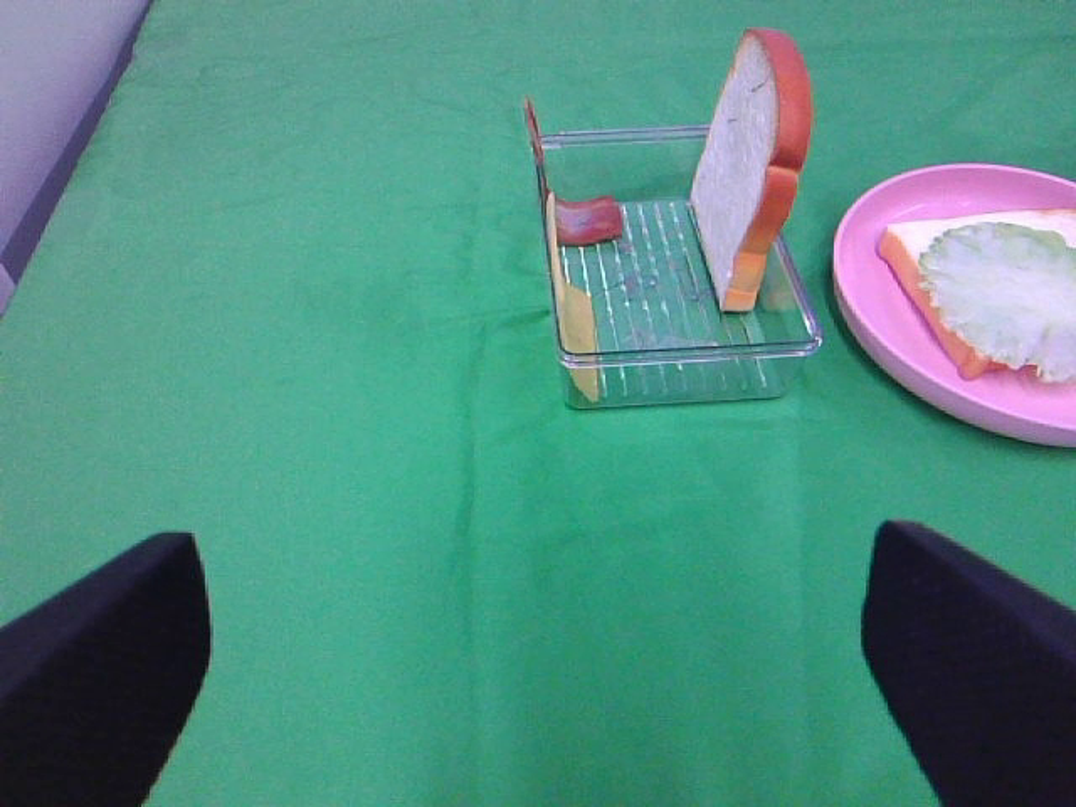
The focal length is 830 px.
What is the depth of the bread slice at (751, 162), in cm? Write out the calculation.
True size ≈ 13.7 cm
Opposite edges: (714, 282), (791, 40)
Apparent size = √((791 - 714)² + (282 - 40)²) = 254 px
Distance from the camera = focal length × true size / apparent size = 830 × 13.7 / 254 = 44.8 cm
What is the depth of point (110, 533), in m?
0.397
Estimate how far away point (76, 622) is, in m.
0.090
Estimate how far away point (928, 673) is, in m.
0.106
